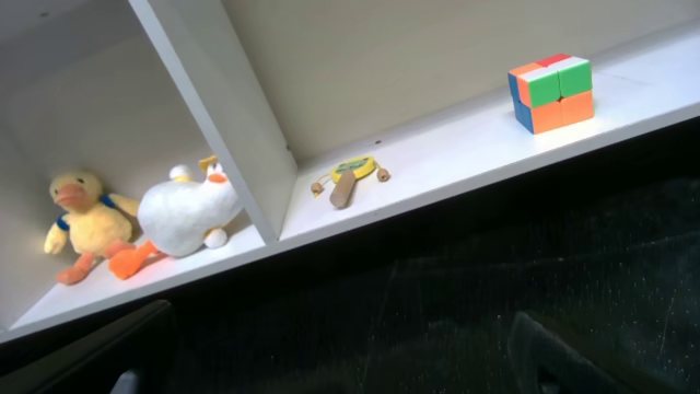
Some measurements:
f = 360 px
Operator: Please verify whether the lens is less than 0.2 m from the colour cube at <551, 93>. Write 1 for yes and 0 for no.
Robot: 0
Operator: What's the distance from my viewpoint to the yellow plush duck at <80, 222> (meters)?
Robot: 0.424 m
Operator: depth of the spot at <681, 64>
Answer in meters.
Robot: 0.342 m
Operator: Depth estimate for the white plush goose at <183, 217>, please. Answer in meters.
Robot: 0.340 m
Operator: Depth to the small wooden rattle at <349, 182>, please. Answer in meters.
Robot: 0.362 m
